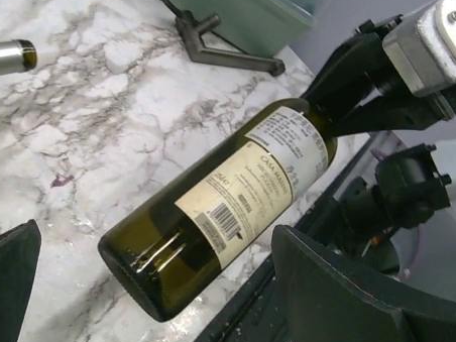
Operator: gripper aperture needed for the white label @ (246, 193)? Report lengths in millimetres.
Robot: Looks like 58 mm.
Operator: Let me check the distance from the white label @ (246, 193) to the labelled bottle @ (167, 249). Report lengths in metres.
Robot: Somewhere around 0.068 m.
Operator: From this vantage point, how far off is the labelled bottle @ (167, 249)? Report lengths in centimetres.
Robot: 25.1 cm, roughly.
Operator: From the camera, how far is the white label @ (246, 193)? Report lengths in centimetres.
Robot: 27.3 cm from the camera.
